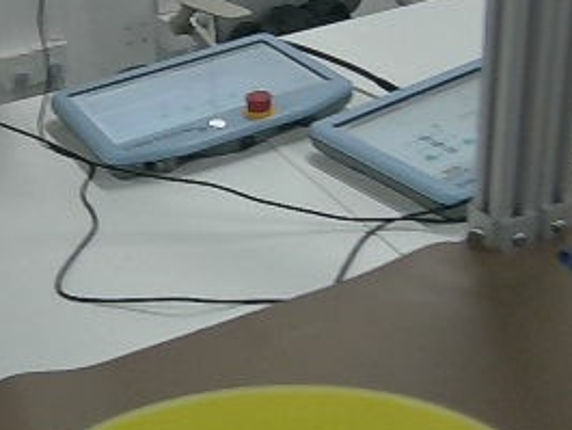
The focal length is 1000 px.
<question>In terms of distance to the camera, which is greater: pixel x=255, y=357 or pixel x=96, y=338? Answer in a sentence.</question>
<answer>The more distant is pixel x=96, y=338.</answer>
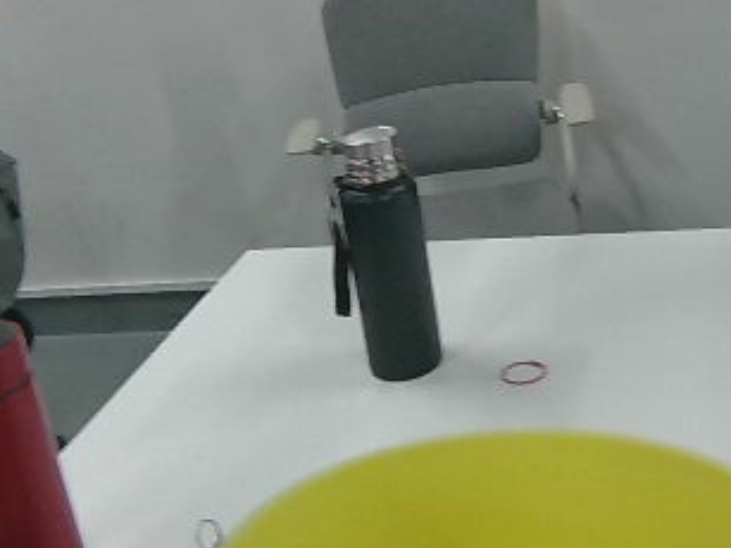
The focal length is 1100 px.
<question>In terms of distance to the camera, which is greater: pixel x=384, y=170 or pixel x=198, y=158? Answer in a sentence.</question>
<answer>The more distant is pixel x=198, y=158.</answer>
